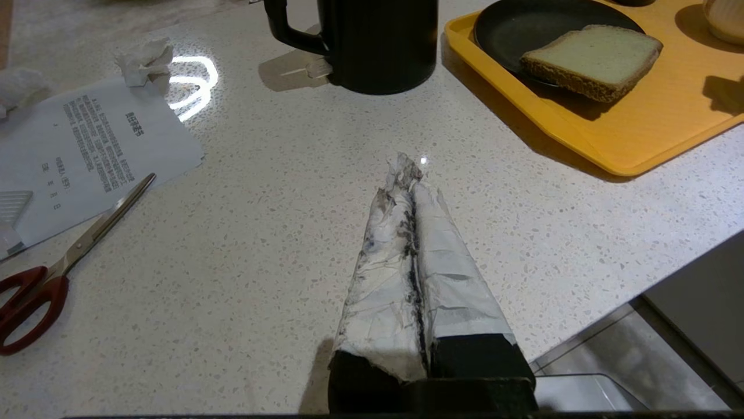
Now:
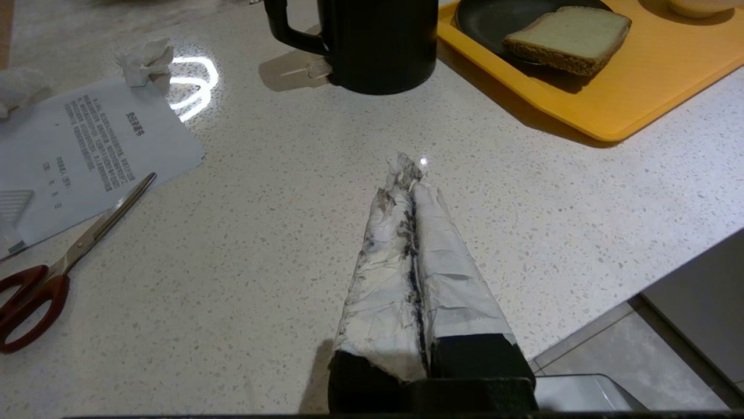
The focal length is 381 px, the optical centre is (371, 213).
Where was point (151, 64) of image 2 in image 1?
[151, 64]
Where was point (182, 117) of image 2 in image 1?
[182, 117]
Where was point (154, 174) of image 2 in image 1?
[154, 175]
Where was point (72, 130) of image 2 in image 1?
[71, 130]
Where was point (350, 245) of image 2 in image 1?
[350, 246]
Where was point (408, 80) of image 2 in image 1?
[409, 80]
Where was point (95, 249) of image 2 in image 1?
[94, 250]
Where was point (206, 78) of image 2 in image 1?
[205, 77]
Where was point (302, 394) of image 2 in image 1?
[302, 396]
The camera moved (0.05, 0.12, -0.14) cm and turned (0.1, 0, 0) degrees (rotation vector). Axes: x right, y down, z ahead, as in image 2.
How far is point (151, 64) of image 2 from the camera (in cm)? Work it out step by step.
In image 1: (151, 64)
Lens distortion: small
With the camera's turn undone = (151, 64) rotated by (-0.1, 0, 0) degrees = (151, 65)
Parallax in y = 65 - 64 = 1 px, too small to triangulate
Depth ≈ 53.0 cm
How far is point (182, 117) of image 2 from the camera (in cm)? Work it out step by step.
In image 1: (182, 117)
Lens distortion: small
With the camera's turn undone = (182, 117) rotated by (-0.1, 0, 0) degrees = (182, 118)
Parallax in y = 118 - 117 = 1 px, too small to triangulate
Depth ≈ 45.6 cm
